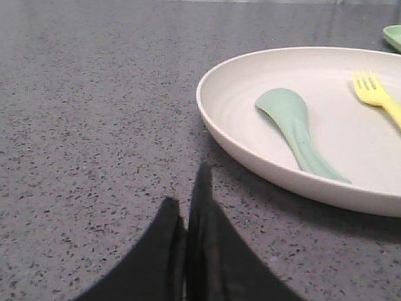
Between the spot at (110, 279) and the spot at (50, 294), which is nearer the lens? spot at (110, 279)
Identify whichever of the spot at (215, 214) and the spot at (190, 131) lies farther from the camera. spot at (190, 131)
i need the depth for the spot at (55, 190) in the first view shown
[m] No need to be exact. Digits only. 0.25
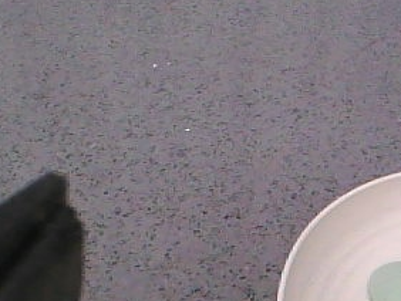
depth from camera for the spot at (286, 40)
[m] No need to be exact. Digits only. 0.61
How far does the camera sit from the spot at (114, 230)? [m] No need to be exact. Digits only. 0.42
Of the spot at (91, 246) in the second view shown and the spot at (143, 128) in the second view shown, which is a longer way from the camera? spot at (143, 128) in the second view shown
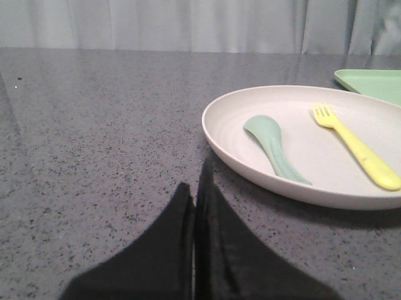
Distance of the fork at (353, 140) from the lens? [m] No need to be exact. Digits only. 0.31
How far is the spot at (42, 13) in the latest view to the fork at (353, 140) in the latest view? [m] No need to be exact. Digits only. 0.69
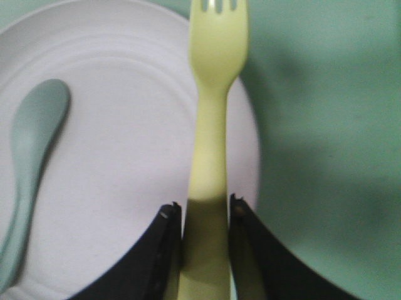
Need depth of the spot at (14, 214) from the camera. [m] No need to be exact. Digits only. 0.21
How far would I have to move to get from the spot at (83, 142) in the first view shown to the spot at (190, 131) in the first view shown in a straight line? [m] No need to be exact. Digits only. 0.08
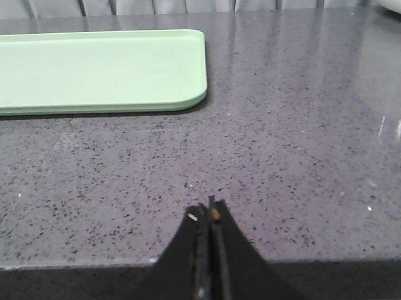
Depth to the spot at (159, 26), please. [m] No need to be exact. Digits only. 0.60
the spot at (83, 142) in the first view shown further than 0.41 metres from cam No.
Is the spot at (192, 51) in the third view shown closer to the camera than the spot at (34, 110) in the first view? No.
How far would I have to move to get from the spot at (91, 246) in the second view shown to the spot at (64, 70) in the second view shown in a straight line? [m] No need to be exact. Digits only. 0.22
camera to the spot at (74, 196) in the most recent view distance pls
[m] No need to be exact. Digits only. 0.22
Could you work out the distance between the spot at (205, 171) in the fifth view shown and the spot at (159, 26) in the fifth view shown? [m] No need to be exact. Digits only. 0.45
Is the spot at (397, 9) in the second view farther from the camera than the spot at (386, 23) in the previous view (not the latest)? Yes.
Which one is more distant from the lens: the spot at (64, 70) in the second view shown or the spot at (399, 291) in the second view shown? spot at (64, 70) in the second view shown
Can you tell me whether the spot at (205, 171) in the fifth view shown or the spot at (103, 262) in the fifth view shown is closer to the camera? spot at (103, 262) in the fifth view shown
